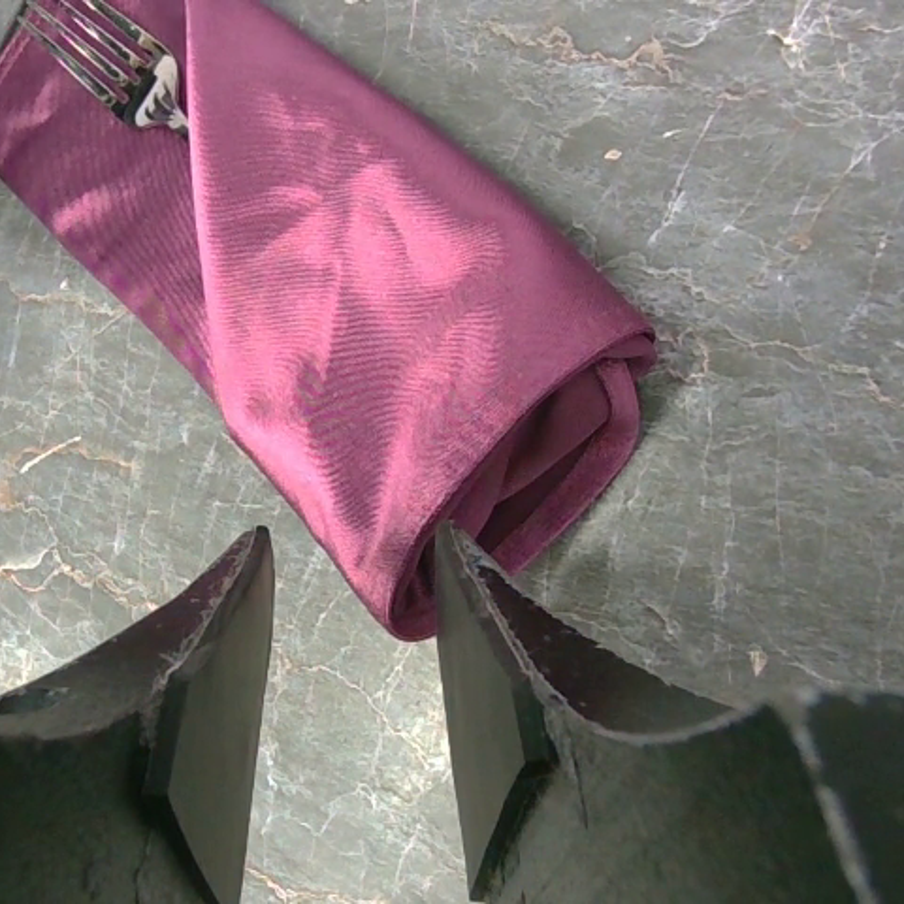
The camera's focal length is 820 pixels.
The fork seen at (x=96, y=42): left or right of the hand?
left
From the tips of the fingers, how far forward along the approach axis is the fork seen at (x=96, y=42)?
approx. 0.188 metres
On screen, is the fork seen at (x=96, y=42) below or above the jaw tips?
above
